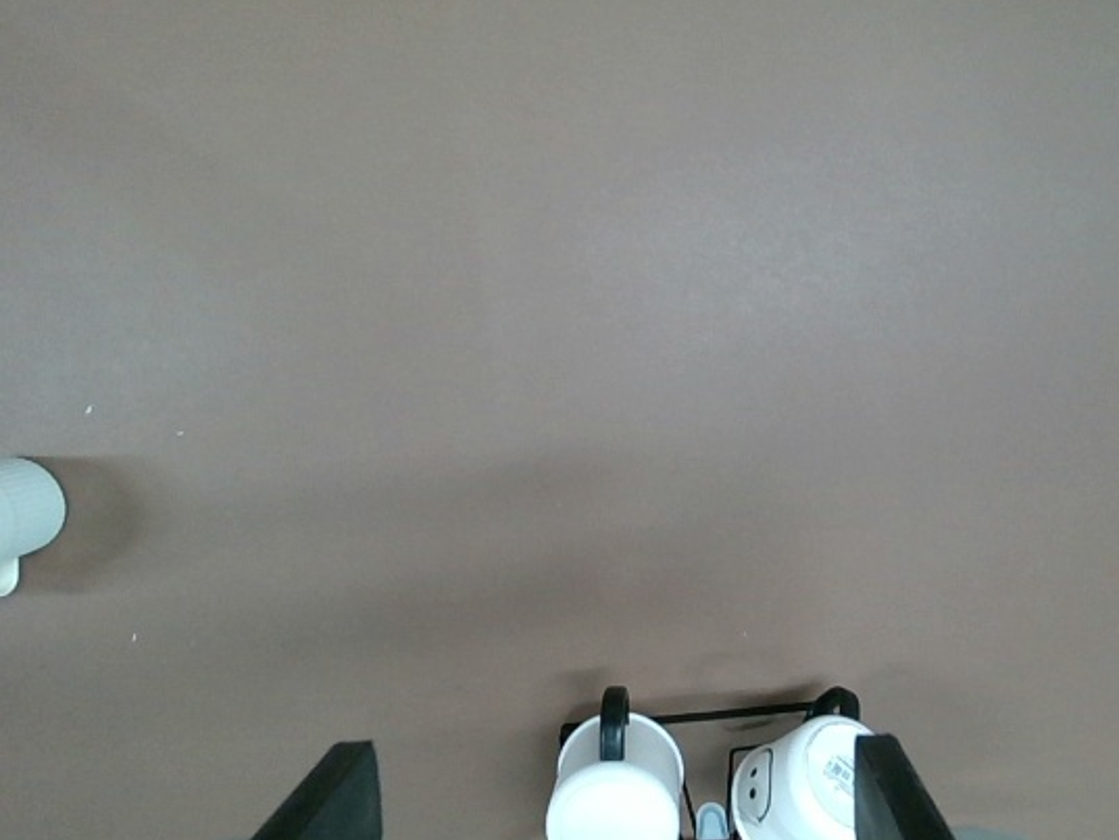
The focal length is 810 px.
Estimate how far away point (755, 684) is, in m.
0.663
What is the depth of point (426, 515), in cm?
63.8
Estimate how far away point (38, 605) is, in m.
0.643
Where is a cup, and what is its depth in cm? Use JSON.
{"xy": [613, 813], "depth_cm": 52.4}
